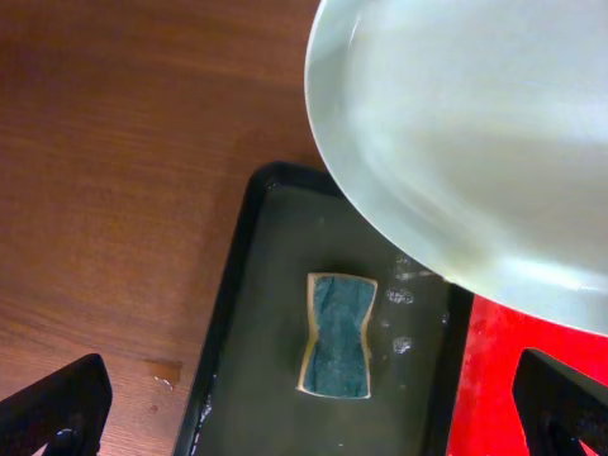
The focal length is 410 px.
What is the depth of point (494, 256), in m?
0.201
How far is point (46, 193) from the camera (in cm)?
37.2
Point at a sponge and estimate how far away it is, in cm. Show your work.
Location: (335, 371)
Opposite edges: (333, 396), (341, 274)
Size in pixels = √((341 - 333)² + (396 - 274)²) = 122 px
Real size ≈ 9.1 cm
Distance = focal length × real size / size in pixels = 410 × 9.1 / 122 = 30.6 cm
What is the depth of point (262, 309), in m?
0.343
